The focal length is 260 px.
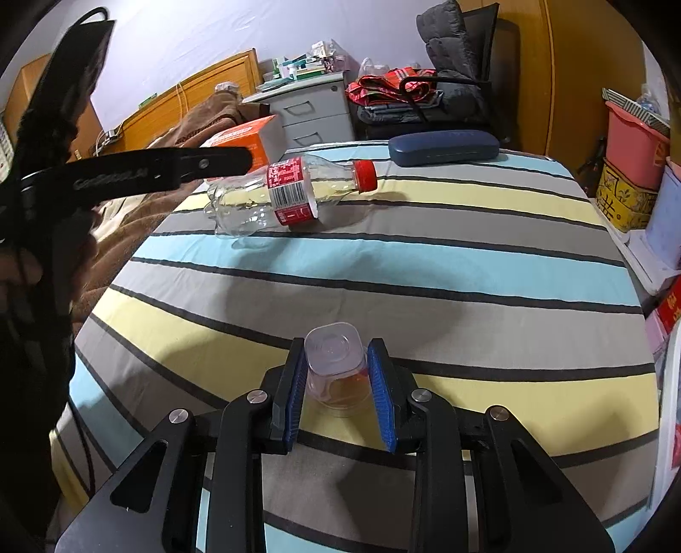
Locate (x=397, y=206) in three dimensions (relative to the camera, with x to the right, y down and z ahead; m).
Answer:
(0.059, -0.071, 0.231)

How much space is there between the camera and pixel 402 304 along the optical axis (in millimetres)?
162

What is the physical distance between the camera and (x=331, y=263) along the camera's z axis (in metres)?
0.199

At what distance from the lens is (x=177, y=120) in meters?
1.131

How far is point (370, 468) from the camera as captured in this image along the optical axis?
0.102 metres

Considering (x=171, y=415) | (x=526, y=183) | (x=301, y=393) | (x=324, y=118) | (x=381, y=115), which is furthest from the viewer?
(x=324, y=118)

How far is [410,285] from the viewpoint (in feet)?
0.558

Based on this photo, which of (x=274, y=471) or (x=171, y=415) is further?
(x=274, y=471)

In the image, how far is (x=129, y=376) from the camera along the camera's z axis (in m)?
0.162

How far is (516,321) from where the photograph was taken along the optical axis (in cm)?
13.2

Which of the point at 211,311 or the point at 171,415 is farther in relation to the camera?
the point at 211,311

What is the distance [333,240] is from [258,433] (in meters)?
0.173

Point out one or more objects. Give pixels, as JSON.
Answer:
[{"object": "small clear plastic cup", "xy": [334, 362]}]

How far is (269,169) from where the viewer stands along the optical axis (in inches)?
8.10

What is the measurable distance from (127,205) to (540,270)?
937 mm

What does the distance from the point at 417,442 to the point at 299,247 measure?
183 millimetres

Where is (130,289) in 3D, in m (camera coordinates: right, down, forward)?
(-0.240, 0.008, 0.243)

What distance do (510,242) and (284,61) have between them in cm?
140.6
